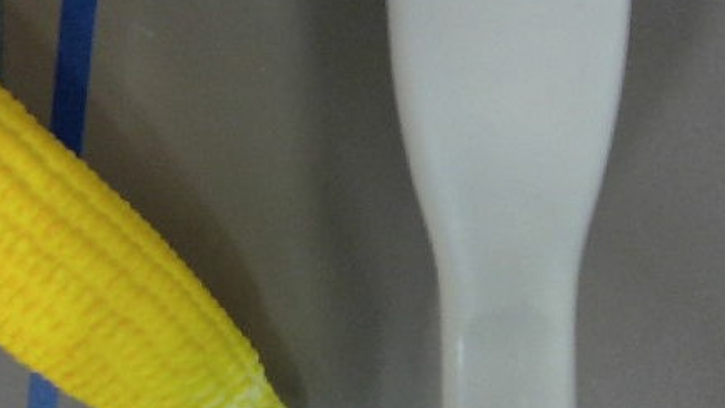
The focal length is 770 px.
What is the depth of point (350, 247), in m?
0.221
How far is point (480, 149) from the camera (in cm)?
13.2
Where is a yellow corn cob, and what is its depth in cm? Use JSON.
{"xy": [22, 242], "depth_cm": 17.9}
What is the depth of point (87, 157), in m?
0.223
